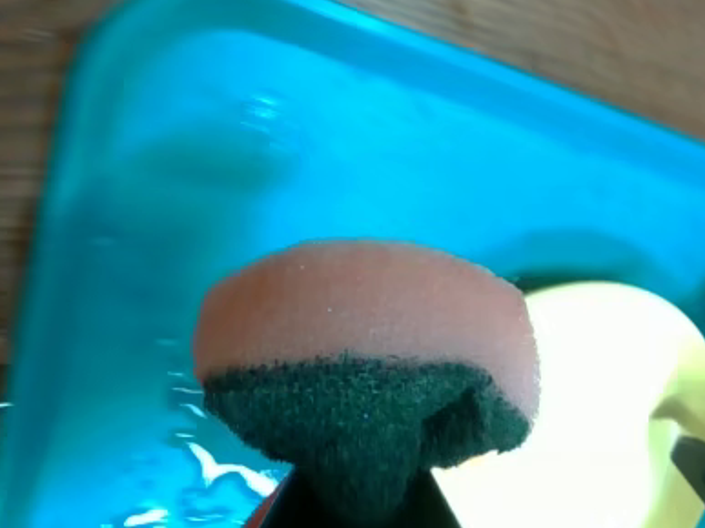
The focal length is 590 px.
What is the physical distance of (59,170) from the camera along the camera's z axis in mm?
181

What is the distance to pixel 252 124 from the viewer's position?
0.641 ft

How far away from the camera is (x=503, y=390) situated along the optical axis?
0.075 meters

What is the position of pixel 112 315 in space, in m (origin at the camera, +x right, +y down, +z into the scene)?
(-0.080, 0.017, 0.197)

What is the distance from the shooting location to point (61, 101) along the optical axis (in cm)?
18.0

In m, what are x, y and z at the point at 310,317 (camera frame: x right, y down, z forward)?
(-0.005, 0.006, 0.070)

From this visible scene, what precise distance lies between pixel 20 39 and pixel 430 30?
13.2cm

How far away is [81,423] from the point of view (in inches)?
7.99

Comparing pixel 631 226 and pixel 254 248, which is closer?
pixel 254 248

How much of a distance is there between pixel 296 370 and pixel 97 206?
14.5 cm

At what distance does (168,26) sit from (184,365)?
0.366 feet

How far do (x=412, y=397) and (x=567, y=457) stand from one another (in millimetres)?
237

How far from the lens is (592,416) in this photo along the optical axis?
0.888 feet

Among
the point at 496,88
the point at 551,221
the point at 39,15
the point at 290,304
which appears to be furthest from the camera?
the point at 551,221

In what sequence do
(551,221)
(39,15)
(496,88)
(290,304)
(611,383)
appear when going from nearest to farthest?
(290,304) → (39,15) → (496,88) → (551,221) → (611,383)

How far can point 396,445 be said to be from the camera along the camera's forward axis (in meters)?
0.068

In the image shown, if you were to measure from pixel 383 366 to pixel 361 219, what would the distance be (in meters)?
0.151

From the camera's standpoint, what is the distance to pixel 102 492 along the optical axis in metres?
0.211

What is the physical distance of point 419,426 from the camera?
0.231ft

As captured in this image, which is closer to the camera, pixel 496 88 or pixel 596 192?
pixel 496 88

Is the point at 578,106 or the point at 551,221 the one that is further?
the point at 551,221

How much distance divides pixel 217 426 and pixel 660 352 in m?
0.197

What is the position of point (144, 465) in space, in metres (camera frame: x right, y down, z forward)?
(-0.075, 0.072, 0.214)
